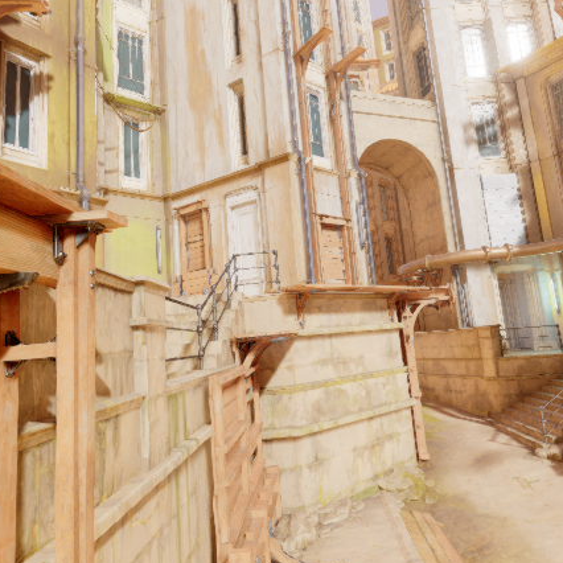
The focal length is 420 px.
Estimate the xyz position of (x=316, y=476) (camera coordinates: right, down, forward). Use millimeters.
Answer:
(839, 4410, 9638)

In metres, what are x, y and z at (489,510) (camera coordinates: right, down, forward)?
(4.67, 5.11, 9.13)

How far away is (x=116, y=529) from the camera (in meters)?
3.29

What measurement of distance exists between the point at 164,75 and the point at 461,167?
12.8m

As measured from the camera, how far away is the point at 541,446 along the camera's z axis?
1083 cm

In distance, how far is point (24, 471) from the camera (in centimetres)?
238

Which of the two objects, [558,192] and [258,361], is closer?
[258,361]

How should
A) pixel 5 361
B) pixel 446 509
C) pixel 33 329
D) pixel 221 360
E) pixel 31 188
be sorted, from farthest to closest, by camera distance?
pixel 446 509, pixel 221 360, pixel 33 329, pixel 5 361, pixel 31 188

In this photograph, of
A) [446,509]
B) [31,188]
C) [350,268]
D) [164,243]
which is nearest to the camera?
[31,188]

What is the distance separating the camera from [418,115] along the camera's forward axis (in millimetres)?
17945

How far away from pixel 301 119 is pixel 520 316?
43.6 feet

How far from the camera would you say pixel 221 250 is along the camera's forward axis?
14792mm

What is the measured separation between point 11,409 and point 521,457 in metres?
12.4

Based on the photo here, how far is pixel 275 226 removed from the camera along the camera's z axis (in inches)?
529

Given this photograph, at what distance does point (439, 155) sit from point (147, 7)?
13728 millimetres

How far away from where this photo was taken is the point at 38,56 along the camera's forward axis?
11.7 m

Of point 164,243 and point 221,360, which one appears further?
point 164,243

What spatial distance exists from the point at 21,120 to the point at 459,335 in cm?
1582

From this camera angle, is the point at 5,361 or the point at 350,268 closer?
the point at 5,361

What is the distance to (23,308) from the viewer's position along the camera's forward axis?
2544 mm

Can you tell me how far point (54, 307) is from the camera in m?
2.84

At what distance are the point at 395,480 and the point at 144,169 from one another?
45.5 feet

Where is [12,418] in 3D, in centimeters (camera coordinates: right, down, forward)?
(-125, 64, 213)
